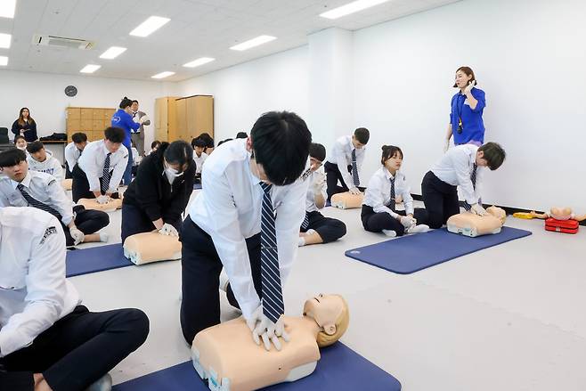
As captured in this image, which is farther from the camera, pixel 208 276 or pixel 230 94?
pixel 230 94

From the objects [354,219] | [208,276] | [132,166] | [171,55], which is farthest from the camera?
[171,55]

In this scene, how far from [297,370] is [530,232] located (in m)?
3.35

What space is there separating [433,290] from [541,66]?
340 cm

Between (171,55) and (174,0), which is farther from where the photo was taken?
(171,55)

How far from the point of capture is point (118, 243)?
11.4 ft

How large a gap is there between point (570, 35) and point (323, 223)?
332 cm

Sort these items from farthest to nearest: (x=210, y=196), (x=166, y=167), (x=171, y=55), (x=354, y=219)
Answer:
(x=171, y=55), (x=354, y=219), (x=166, y=167), (x=210, y=196)

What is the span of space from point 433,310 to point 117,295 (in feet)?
5.98

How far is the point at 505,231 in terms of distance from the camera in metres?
3.94

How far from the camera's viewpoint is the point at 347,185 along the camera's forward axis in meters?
5.17

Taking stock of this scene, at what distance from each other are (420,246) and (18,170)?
10.0 ft

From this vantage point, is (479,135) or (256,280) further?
(479,135)

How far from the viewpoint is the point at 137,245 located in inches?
114

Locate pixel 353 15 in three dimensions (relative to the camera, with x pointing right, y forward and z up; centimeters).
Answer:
(86, 582, 258)

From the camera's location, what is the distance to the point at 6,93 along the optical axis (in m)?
10.8

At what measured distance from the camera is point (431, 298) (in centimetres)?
237

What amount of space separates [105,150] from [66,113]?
8773mm

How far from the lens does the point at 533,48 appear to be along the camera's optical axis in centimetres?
453

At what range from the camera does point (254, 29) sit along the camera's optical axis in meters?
6.68

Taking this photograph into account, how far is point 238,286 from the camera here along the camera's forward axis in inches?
60.1

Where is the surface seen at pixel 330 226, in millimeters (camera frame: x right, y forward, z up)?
(332, 3551, -273)

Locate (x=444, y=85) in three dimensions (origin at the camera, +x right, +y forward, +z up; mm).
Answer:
(2022, 5398, 1471)
